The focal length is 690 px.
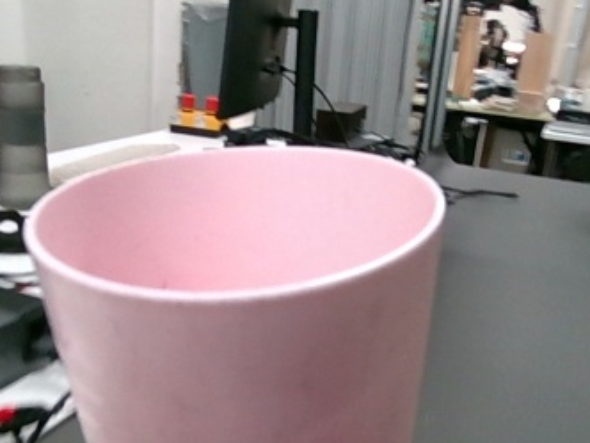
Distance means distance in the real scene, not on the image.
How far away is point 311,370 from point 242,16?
1.067 m

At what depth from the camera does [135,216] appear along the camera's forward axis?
14.1 centimetres

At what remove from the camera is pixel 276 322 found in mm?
89

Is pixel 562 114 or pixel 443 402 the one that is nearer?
pixel 443 402

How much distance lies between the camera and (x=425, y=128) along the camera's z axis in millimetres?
1693

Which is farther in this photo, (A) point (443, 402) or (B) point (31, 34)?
(B) point (31, 34)

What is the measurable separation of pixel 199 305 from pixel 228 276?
6.6cm

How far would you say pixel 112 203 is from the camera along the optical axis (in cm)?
13.7

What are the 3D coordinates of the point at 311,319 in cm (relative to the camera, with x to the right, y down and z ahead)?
(0.2, 1.3, 9.0)

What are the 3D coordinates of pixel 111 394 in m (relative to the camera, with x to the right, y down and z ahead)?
(-0.027, 0.025, 0.100)

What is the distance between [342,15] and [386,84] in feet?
1.077

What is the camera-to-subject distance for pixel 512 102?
9.985ft

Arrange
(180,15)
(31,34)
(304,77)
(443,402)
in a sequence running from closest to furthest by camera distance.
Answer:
(443,402) → (304,77) → (180,15) → (31,34)

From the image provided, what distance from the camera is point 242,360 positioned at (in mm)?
91

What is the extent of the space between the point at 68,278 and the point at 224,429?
0.100ft

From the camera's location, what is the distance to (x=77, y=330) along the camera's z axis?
0.319ft

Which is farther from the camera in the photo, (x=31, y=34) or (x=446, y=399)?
(x=31, y=34)

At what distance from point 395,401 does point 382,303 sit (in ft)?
0.072

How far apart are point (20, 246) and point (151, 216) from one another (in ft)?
2.630

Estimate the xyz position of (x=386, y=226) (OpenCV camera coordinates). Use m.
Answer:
(0.019, 0.001, 0.140)

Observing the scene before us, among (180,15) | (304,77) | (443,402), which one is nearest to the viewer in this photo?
(443,402)

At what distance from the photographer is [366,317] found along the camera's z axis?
0.310ft

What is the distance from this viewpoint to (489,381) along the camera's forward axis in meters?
0.629
